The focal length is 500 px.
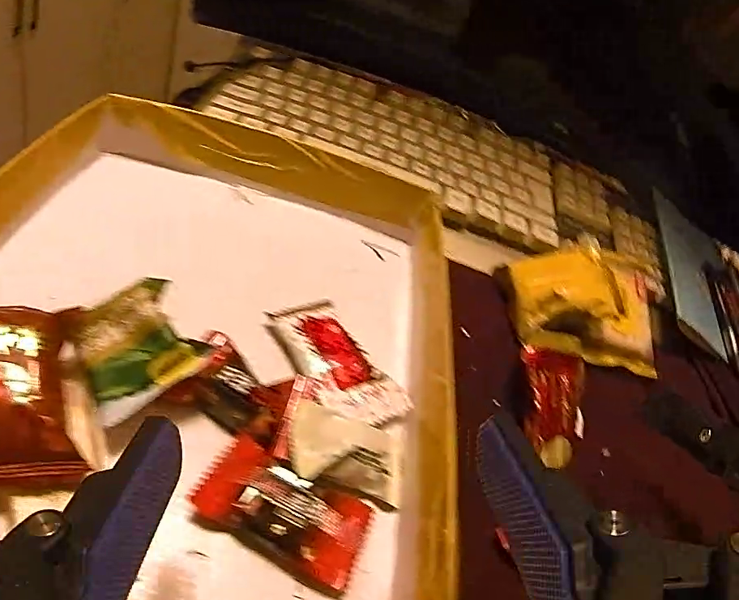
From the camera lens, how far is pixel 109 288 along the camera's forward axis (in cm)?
21.7

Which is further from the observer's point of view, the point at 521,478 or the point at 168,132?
the point at 168,132

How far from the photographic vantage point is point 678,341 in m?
0.369

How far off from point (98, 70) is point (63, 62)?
0.159 metres

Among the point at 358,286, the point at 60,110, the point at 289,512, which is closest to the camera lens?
the point at 289,512

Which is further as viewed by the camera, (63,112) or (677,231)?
(63,112)

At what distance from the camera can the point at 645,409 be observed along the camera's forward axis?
0.187m

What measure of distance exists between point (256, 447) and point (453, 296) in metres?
0.170

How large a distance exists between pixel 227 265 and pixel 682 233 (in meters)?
0.424

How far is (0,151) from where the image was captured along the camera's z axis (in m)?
0.901

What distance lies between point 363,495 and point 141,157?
250 mm

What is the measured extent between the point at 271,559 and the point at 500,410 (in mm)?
144

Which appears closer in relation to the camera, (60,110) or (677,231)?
(677,231)

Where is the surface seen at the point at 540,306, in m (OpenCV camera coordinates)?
(0.104, 0.004, 0.291)

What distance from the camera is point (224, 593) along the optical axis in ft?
0.470

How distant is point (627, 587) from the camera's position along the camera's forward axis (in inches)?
2.30

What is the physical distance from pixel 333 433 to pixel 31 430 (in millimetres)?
107

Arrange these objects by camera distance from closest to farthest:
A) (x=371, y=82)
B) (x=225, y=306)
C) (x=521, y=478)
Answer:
(x=521, y=478), (x=225, y=306), (x=371, y=82)

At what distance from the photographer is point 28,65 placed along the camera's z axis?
2.855ft

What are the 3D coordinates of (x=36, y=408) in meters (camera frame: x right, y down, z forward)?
(-0.104, 0.035, 0.130)

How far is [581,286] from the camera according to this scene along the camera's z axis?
294mm

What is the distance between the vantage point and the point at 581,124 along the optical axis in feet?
1.360

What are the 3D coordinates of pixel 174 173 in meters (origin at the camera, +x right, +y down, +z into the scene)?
(-0.125, -0.082, 0.299)
